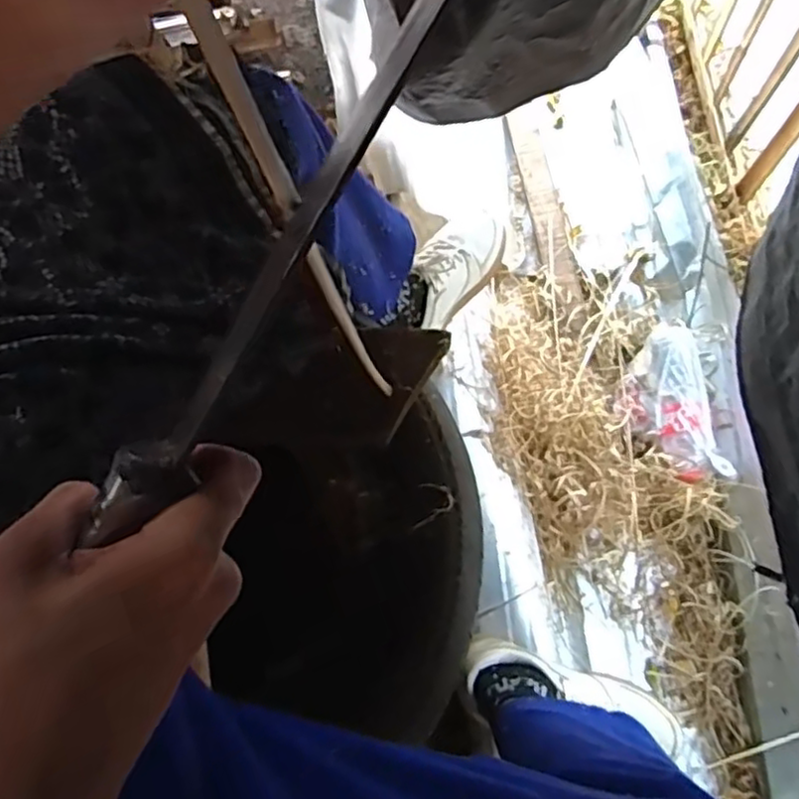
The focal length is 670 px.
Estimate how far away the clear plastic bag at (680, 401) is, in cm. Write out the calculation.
Edges: (656, 325), (702, 477)
Physical size ≈ 23.9 cm
Apparent size = √((702 - 656)² + (477 - 325)²) = 159 px
Distance = focal length × physical size / apparent size = 670 × 23.9 / 159 = 100.7 cm
